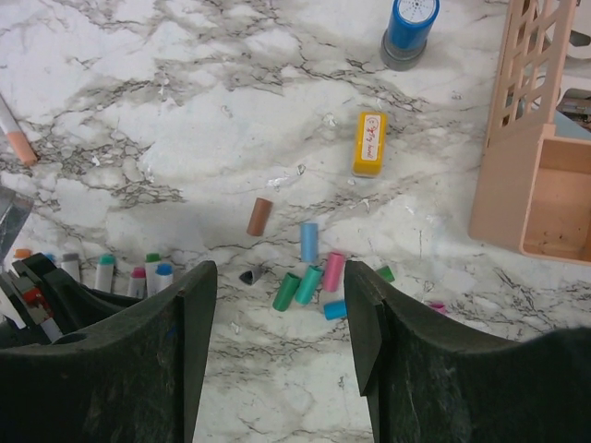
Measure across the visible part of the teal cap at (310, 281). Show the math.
True size ~ 3.2 cm
Opposite edges: (301, 302), (317, 266)
Apparent size = sqrt((317 - 301)**2 + (302 - 266)**2) = 39 px
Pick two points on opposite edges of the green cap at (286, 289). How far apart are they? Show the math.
True size ~ 3.2 cm
Opposite edges: (277, 310), (294, 275)
Apparent size = sqrt((294 - 277)**2 + (310 - 275)**2) = 39 px
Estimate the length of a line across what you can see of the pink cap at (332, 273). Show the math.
True size ~ 3.1 cm
Opposite edges: (328, 291), (338, 253)
Apparent size = sqrt((338 - 328)**2 + (291 - 253)**2) = 39 px
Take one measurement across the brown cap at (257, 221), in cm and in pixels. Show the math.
True size ~ 3.1 cm
Opposite edges: (253, 236), (265, 200)
Apparent size = sqrt((265 - 253)**2 + (236 - 200)**2) = 38 px
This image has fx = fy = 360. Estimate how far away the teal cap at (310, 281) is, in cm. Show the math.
Depth = focal length * true size / apparent size = 360 * 3.2 / 39 = 29.5 cm
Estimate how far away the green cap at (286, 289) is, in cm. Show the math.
Depth = focal length * true size / apparent size = 360 * 3.2 / 39 = 29.5 cm
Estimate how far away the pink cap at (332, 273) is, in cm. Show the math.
Depth = focal length * true size / apparent size = 360 * 3.1 / 39 = 28.6 cm
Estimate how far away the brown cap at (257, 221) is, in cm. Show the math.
Depth = focal length * true size / apparent size = 360 * 3.1 / 38 = 29.4 cm
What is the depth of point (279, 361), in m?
0.305
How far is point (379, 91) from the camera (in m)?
0.282
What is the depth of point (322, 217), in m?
0.294
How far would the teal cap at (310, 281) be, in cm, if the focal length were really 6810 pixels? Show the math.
Depth = focal length * true size / apparent size = 6810 * 3.2 / 39 = 558.8 cm
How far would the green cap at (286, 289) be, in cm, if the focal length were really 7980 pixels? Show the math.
Depth = focal length * true size / apparent size = 7980 * 3.2 / 39 = 654.8 cm
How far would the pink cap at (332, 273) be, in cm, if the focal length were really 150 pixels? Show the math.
Depth = focal length * true size / apparent size = 150 * 3.1 / 39 = 11.9 cm
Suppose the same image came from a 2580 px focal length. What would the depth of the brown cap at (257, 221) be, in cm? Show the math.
Depth = focal length * true size / apparent size = 2580 * 3.1 / 38 = 210.5 cm
